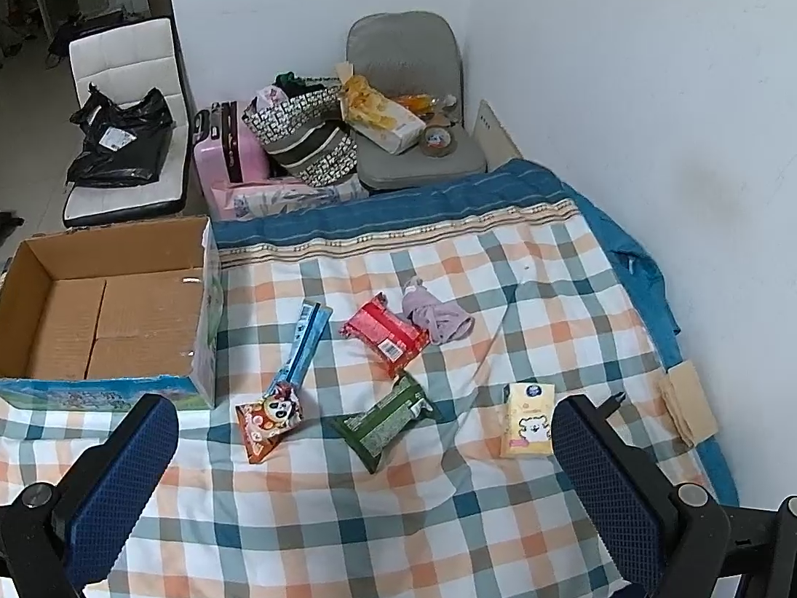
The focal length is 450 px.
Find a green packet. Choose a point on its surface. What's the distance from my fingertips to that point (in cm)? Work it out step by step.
Where the fingertips would meet: at (368, 393), depth ≈ 12.9 cm
Green packet: at (373, 430), depth ≈ 50.0 cm
Forward = object depth - fingertip depth = 50.0 - 12.9 = 37.1 cm
Right of the fingertips ≈ 1.0 cm
Down from the fingertips ≈ 15.0 cm
Distance = √(forward² + right² + down²) = √(37.1² + 1.0² + 15.0²) = 40.0 cm
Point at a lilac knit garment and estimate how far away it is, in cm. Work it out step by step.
Position in the image: (446, 321)
Opposite edges: (404, 289), (463, 338)
Size in the image = √((463 - 404)² + (338 - 289)²) = 77 px
Actual size ≈ 10.8 cm
Depth = focal length × actual size / size in the image = 450 × 10.8 / 77 = 63.1 cm
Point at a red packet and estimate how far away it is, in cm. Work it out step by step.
Position in the image: (389, 334)
Opposite edges: (358, 311), (413, 358)
Size in the image = √((413 - 358)² + (358 - 311)²) = 72 px
Actual size ≈ 9.9 cm
Depth = focal length × actual size / size in the image = 450 × 9.9 / 72 = 61.9 cm
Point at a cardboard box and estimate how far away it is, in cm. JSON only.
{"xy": [102, 318], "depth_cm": 60.9}
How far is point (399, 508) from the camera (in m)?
0.475
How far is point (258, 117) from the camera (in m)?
1.232
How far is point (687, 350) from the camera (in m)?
0.600
